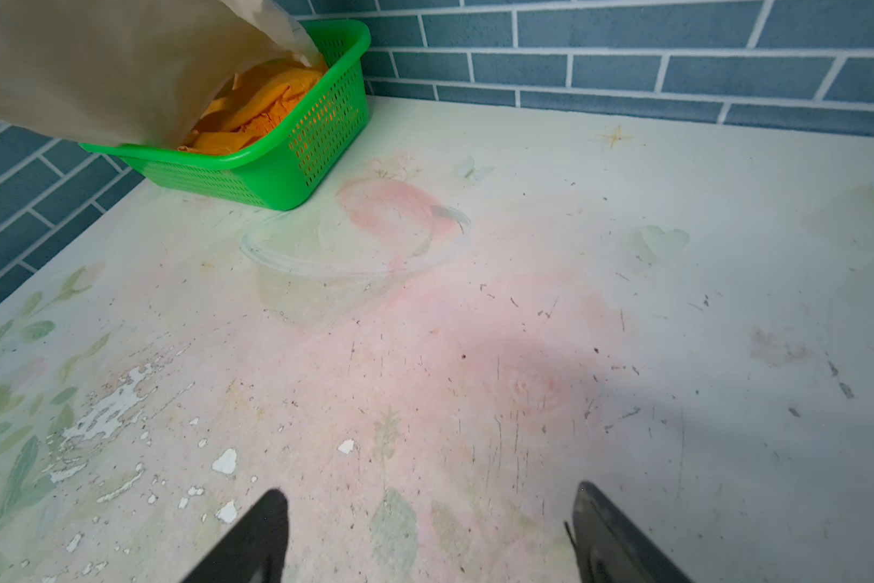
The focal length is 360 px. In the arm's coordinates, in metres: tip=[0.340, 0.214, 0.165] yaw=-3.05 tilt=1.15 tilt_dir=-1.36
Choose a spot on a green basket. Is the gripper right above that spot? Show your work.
Green basket: pixel (322, 143)
Where the gripper would land: (484, 556)
Error right in the picture ≈ -0.145 m
Error up in the picture ≈ 0.381 m
Picture right, in the arm's axes = (cos(yaw), sin(yaw)) = (cos(-3.05), sin(-3.05)) = (-0.996, -0.091)
Picture up, in the arm's axes = (-sin(yaw), cos(yaw)) = (0.091, -0.996)
Move = error right × picture right + error up × picture up = -0.145 × (-0.996, -0.091) + 0.381 × (0.091, -0.996) = (0.179, -0.366) m
Goal = tip + move = (0.340, 0.214) + (0.179, -0.366) = (0.519, -0.152) m
Distance to move = √(0.179² + (-0.366)²) = 0.407 m
Lined up (within 0.02 m)? 0.407 ≥ 0.02, so no
